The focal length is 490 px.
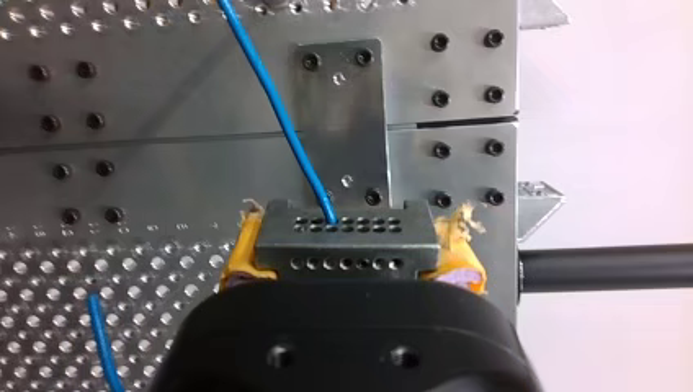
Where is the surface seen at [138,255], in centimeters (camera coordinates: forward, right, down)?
(33.0, -13.9, 3.6)

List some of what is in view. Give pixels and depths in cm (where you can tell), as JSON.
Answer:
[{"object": "blue cable", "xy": [277, 106]}, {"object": "matt dark-grey connector", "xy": [344, 234], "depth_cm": 11.6}]

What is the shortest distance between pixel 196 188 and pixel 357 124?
11.2 cm

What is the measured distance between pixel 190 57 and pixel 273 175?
86mm

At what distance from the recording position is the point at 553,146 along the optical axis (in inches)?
12.73

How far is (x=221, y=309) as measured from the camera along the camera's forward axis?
0.083 metres

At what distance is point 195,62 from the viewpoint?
296mm

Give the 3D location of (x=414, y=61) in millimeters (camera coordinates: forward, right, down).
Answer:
(284, 40, -82)

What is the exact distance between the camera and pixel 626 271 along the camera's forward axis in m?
0.330

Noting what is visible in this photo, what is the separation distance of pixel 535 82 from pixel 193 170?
22.6cm

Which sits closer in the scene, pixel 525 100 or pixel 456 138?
pixel 456 138

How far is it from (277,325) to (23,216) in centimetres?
32.5

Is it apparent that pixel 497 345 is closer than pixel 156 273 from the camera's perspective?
Yes

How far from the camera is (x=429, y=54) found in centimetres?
28.3

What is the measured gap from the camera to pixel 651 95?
31.0 centimetres

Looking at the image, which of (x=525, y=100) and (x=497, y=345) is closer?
(x=497, y=345)

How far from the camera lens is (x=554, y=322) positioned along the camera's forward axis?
350mm

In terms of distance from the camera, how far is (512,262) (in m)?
0.307
